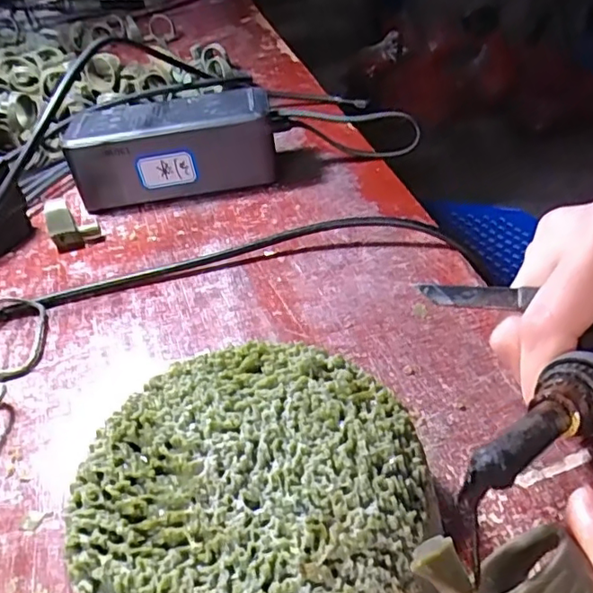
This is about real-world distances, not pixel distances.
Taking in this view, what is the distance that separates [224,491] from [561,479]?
11.6cm

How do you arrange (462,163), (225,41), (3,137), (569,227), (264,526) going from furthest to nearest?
(462,163), (225,41), (3,137), (569,227), (264,526)

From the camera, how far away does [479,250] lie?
31.45 inches

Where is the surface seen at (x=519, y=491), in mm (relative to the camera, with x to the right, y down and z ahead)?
(74, 65, 190)

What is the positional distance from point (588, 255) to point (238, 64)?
0.499m

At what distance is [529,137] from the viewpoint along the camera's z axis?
71.37 inches

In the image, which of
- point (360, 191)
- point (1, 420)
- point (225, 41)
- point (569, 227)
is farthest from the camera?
point (225, 41)

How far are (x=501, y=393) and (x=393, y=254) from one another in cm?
10.4

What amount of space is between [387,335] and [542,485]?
90 millimetres

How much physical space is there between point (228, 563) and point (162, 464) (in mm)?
38

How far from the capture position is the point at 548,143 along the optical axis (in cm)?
180.6

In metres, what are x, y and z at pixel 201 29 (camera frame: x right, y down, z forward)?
(-0.119, -0.336, 0.719)

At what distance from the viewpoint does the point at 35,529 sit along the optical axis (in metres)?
0.202

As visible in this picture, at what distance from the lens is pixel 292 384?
179 mm

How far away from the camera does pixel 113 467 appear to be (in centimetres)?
16.4

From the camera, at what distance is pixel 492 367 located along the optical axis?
9.22 inches

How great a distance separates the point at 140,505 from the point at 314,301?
147 mm

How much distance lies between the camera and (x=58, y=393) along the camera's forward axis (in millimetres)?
252

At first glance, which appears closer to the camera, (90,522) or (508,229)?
(90,522)

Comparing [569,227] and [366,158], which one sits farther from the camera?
[366,158]

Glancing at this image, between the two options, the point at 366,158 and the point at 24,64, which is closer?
the point at 366,158

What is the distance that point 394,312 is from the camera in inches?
10.57

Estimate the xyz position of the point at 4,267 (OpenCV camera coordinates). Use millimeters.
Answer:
(-173, -17, 340)
